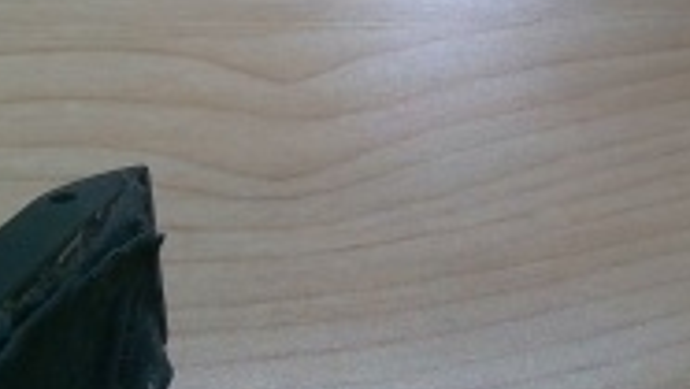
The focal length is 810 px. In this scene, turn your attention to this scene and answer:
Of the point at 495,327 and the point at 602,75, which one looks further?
the point at 602,75

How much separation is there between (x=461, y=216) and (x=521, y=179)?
1.5 centimetres

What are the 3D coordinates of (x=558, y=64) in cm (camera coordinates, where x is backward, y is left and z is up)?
(-17.0, -4.6, 2.8)

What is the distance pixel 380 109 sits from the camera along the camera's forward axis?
0.518 ft

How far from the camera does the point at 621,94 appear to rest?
0.17 metres

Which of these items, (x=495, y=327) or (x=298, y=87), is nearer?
(x=495, y=327)

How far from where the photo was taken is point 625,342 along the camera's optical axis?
0.419ft

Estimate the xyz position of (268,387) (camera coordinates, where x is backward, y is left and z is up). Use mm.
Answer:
(-121, 11, -28)

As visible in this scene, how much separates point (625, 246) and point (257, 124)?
0.07 meters

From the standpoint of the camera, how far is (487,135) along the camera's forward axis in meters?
0.15

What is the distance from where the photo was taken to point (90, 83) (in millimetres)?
158

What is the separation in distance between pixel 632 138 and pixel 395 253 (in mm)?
57

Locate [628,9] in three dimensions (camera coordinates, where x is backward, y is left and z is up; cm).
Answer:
(-18.4, -6.7, 4.4)

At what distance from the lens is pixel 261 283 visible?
13.2 centimetres

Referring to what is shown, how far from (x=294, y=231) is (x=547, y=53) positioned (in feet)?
0.24

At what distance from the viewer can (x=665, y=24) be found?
0.18 meters

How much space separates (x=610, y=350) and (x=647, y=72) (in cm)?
7.2

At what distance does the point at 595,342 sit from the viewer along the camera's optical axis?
12.8 centimetres

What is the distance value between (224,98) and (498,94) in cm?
5.5

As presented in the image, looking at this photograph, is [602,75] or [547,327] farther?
[602,75]

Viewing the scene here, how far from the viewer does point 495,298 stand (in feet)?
0.43
